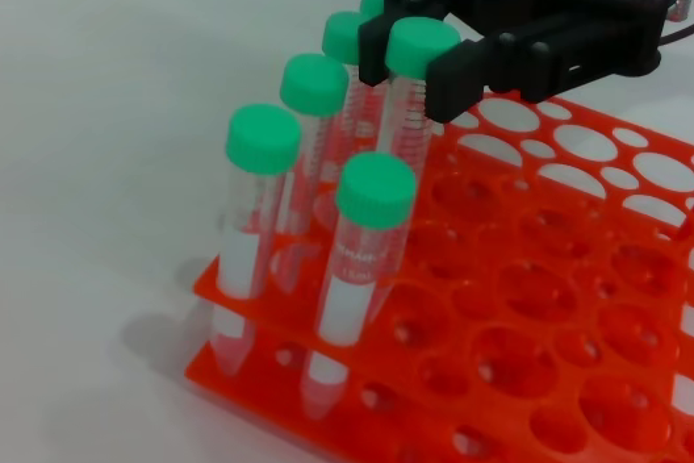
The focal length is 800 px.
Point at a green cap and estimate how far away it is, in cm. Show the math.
Position in the image: (376, 194)
Edge pixels: (367, 228), (386, 154)
Span in pixels = √((386 - 367)² + (228 - 154)²) = 76 px
Physical span ≈ 2.2 cm
Depth = focal length · physical span / span in pixels = 800 · 2.2 / 76 = 23.2 cm
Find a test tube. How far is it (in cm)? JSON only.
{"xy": [264, 134], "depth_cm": 22.2}
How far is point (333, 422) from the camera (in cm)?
28.4
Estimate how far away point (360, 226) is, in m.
0.217
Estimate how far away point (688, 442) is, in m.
0.250
